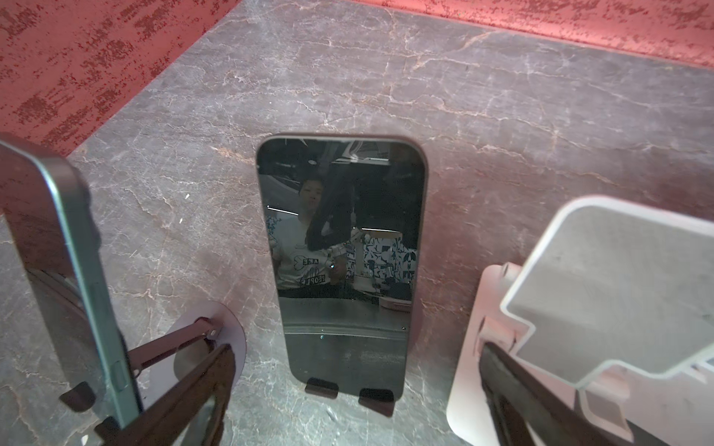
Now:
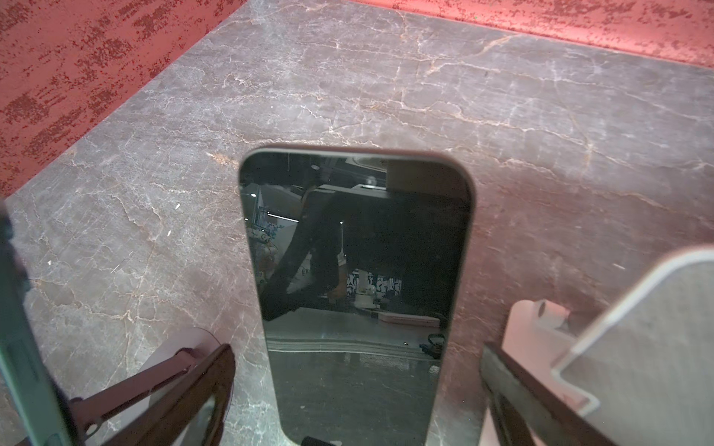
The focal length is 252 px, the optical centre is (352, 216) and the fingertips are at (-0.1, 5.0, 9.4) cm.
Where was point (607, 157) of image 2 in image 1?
[570, 141]
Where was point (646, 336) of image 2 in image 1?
[557, 267]
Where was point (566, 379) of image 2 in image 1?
[511, 311]
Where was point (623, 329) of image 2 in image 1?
[542, 264]
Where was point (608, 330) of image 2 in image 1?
[534, 267]
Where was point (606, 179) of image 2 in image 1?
[568, 161]
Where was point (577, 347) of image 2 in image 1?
[516, 283]
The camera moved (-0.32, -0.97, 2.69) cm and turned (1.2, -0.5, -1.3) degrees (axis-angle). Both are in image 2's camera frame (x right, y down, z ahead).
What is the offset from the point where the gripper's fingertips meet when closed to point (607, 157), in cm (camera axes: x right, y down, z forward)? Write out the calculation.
Match in image 1: (570, 141)
Lens distortion: small
Without the rotation = (570, 141) rotated by (-1.2, 0.5, 1.3) degrees = (574, 151)
Parallax in x = 574 - 607 = -33 px
Pixels from centre = 574 - 352 = 222 px
Depth = (focal length * move right - pixels from centre * move ahead) / parallax = (252 * (-0.32) - 222 * 2.69) / (-33) = (-80.64 - 597.18) / (-33) = -677.82 / (-33) = 20.5 cm
Right of the camera ~ 20.8 cm
Down from the camera ~ -4.5 cm
From the fingertips = (right, down, depth) - fingertips = (20.8, -4.5, 20.5) - (-0.1, 5.0, 9.4) = (20.9, -9.5, 11.1) cm
Is that point where the fingertips would close? no
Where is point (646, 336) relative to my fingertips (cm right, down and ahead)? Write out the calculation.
Match in image 1: (557, 267)
Lens distortion: small
Without the rotation = (557, 267) rotated by (-1.2, 0.5, 1.3) degrees = (560, 278)
Parallax in x = 560 - 646 = -86 px
Pixels from centre = 560 - 352 = 208 px
Depth = (focal length * move right - pixels from centre * move ahead) / parallax = (252 * (-0.32) - 208 * 2.69) / (-86) = (-80.64 - 559.52) / (-86) = -640.16 / (-86) = 7.4 cm
Right of the camera ~ 8.6 cm
Down from the camera ~ 3.3 cm
From the fingertips = (right, down, depth) - fingertips = (8.6, 3.3, 7.4) - (-0.1, 5.0, 9.4) = (8.7, -1.7, -2.0) cm
Is that point where the fingertips would close? no
